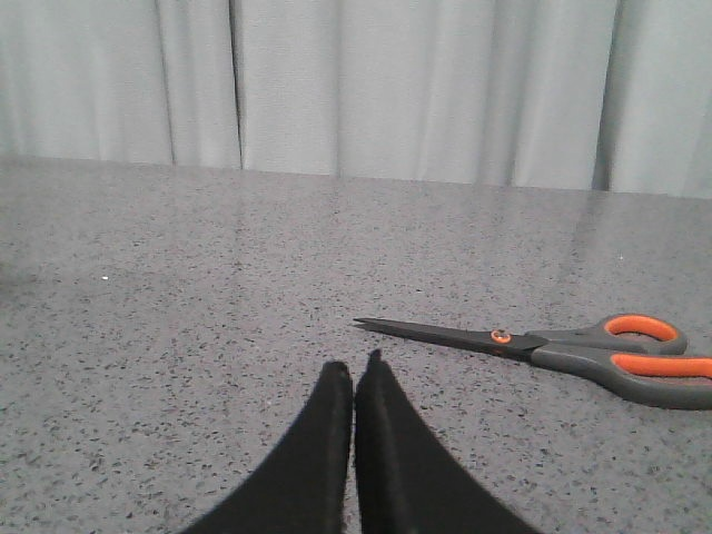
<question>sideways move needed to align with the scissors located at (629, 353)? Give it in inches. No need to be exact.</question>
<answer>6 inches right</answer>
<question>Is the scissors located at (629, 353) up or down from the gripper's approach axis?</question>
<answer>down</answer>
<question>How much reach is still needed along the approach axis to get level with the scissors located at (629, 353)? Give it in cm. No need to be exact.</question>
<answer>15 centimetres</answer>
